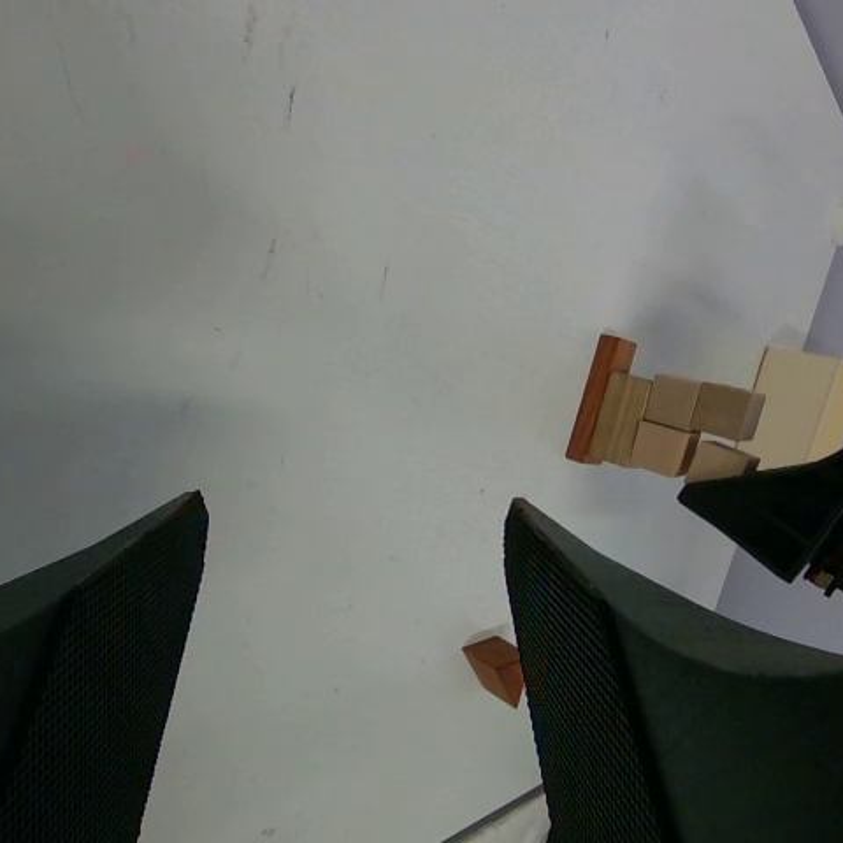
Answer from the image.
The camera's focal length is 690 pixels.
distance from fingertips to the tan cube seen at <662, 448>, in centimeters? Approximately 34.0cm
